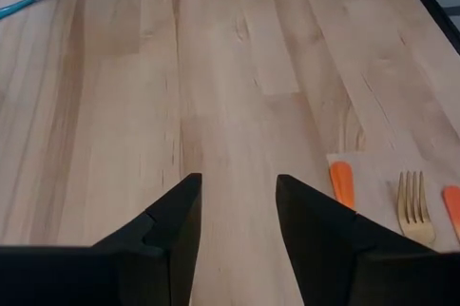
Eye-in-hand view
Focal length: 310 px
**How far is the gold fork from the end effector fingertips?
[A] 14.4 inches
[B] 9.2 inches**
B

